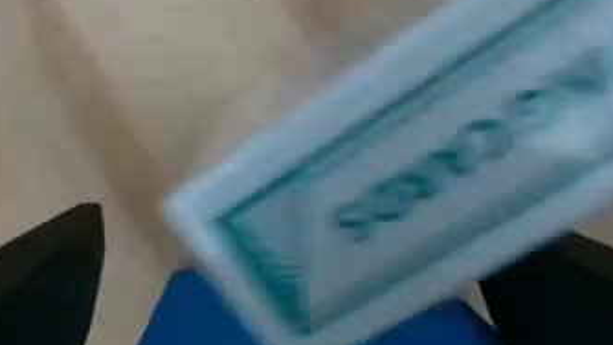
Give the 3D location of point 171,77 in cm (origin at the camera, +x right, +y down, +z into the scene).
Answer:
(-2.7, -1.9, 11.4)

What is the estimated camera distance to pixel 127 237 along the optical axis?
0.125 metres

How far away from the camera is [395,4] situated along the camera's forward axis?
110mm

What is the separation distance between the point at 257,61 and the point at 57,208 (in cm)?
5.4

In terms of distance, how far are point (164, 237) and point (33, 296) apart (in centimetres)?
5.0

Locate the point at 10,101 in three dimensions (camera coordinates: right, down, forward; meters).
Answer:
(-0.062, -0.014, 0.116)

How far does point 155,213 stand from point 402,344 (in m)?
0.056

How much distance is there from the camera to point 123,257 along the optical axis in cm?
12.6

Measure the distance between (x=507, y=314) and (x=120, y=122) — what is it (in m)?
0.078

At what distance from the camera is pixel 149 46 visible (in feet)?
0.369

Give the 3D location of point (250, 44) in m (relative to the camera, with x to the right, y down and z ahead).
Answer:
(-0.011, -0.024, 0.112)

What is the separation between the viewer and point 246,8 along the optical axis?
11.0 cm

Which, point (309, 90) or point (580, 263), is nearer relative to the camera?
point (580, 263)

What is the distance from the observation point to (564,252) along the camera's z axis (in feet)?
0.288

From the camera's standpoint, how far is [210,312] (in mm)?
102

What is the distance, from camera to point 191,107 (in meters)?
0.116

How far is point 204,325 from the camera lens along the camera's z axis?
9.9cm

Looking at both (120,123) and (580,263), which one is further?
(120,123)

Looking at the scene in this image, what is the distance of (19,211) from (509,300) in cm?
9.7

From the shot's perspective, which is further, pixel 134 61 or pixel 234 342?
pixel 134 61
